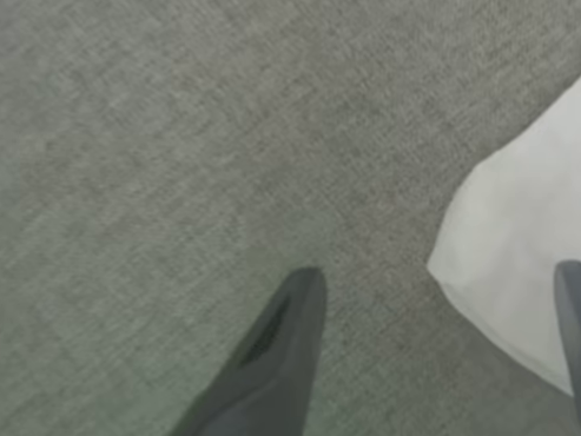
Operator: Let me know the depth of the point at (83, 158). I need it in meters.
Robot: 0.137
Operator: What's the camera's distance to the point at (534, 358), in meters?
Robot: 0.110
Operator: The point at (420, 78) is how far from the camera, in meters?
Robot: 0.123
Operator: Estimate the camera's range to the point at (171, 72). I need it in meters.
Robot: 0.135
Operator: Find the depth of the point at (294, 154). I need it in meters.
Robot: 0.127
